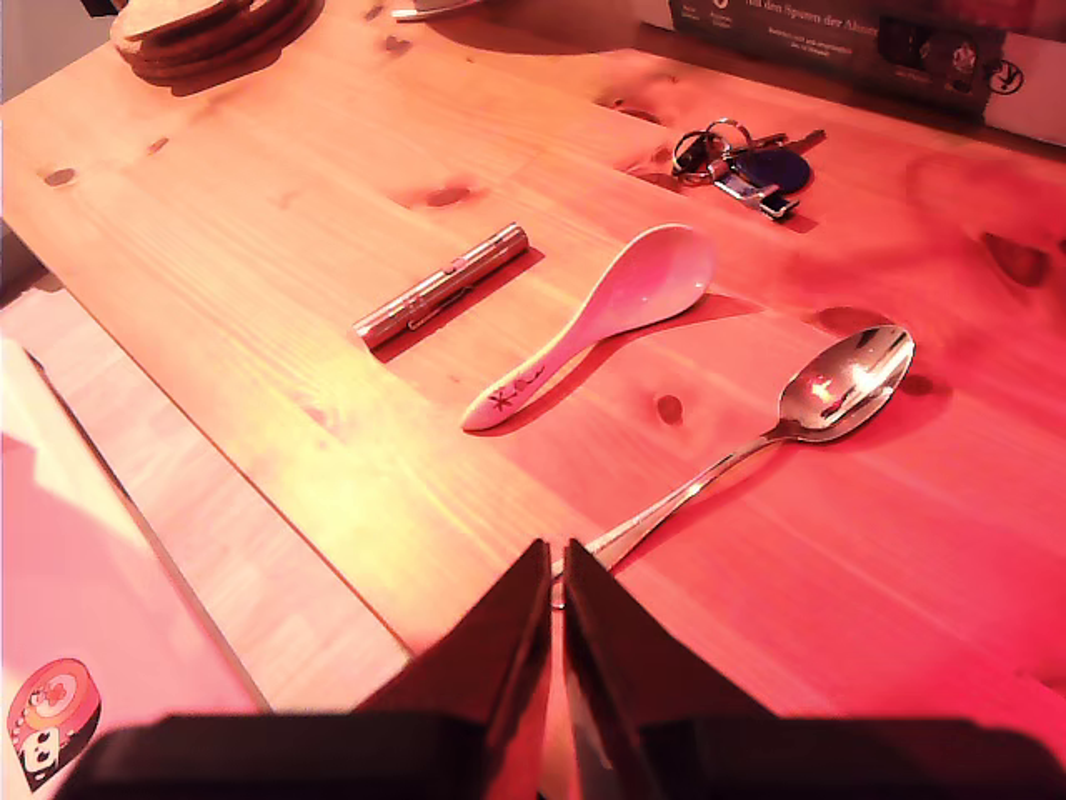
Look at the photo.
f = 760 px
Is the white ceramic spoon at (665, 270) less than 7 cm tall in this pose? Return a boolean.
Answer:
true
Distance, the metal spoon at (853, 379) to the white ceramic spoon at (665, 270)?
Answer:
roughly 10.6 cm
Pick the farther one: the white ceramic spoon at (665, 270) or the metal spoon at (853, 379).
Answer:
the white ceramic spoon
